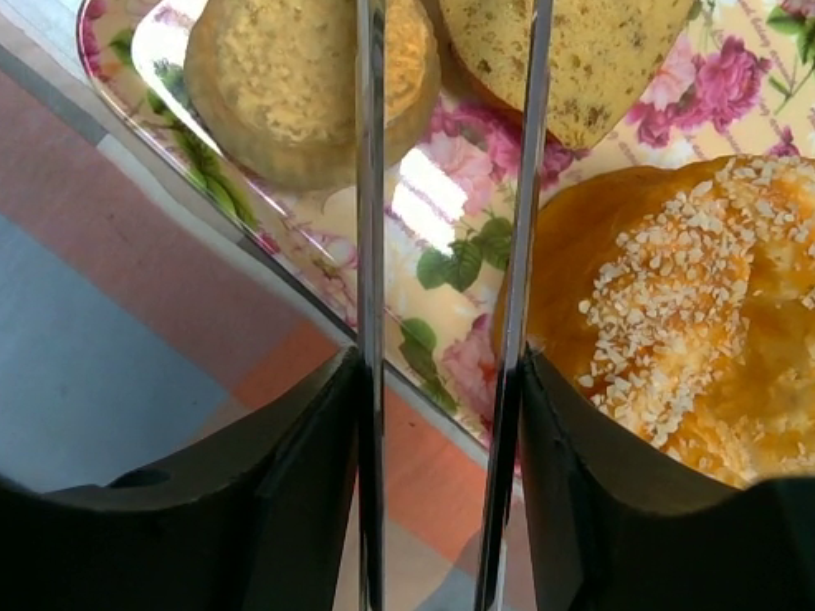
1. If your gaze crosses the photo side to side and lands on the bread seen at (x=271, y=56) later than the round tan bun seen at (x=777, y=362), which edge is it heading toward, left or right?
A. left
B. right
A. left
2. After mirroring the image left-to-right, on which side of the gripper, right or left, would the bread seen at (x=271, y=56) sit?
A. right
B. left
A. right
